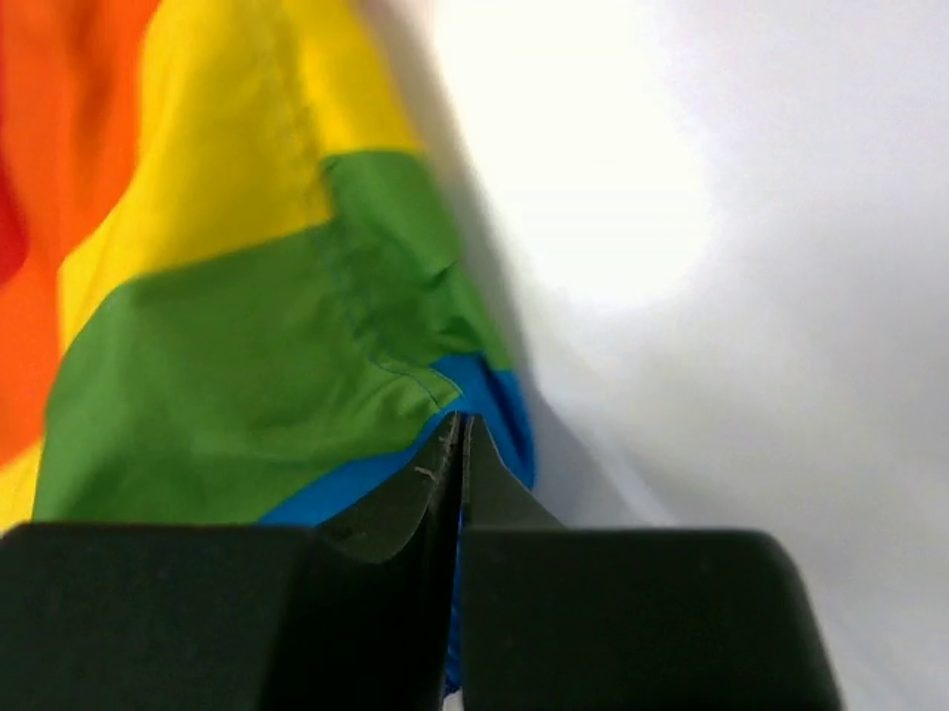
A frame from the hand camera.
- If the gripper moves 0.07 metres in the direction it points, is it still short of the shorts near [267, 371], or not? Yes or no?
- No.
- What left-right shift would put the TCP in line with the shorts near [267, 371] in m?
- 0.061 metres left.
